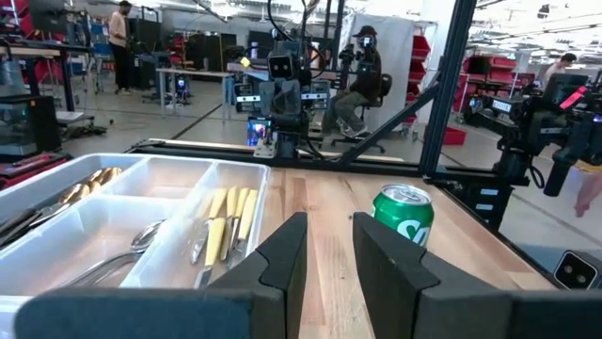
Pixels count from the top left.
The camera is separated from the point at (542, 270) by 40.9 centimetres.
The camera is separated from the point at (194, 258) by 36.5 centimetres.
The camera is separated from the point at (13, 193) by 40.3 centimetres.
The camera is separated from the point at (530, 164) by 71.0 centimetres.
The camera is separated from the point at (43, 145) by 281.7 centimetres.
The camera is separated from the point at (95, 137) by 343.4 centimetres.
